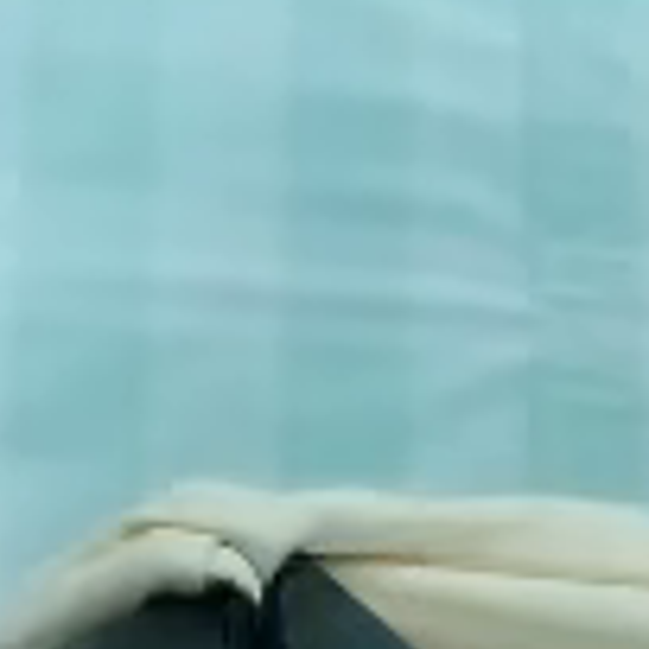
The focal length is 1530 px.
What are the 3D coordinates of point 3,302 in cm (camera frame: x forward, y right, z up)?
(42.2, -8.9, 0.6)

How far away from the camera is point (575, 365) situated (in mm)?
468

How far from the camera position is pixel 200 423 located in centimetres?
43.1

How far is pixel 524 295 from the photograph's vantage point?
47.0cm

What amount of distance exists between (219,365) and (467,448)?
7.8 cm

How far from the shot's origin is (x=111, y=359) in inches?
16.83

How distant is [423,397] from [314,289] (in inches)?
1.78

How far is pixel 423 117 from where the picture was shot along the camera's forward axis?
0.473 m

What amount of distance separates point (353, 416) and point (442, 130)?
96 mm

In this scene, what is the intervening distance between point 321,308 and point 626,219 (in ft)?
0.349

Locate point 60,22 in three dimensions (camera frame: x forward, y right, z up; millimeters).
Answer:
(447, -77, 88)

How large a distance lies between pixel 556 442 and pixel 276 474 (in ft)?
0.287

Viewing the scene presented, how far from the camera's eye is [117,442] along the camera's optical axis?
423mm

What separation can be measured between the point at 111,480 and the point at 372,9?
169 millimetres

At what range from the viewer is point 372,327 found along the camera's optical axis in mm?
452

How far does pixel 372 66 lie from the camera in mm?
472

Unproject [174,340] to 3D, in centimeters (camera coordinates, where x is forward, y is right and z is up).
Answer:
(43.4, -4.2, -0.5)

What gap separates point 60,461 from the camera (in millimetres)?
417
